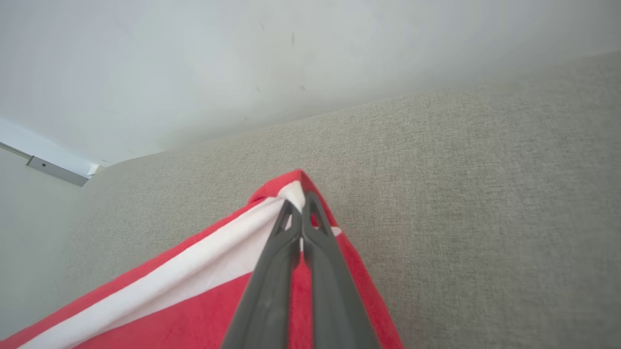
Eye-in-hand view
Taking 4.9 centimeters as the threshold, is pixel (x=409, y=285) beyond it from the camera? yes
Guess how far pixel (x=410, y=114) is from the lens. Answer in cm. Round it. approx. 17 centimeters
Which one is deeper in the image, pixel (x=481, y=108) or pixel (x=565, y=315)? pixel (x=481, y=108)
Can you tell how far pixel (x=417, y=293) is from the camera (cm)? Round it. approx. 12 centimeters
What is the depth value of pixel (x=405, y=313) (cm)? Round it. approx. 11 centimeters
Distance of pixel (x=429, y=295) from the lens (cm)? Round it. approx. 11 centimeters
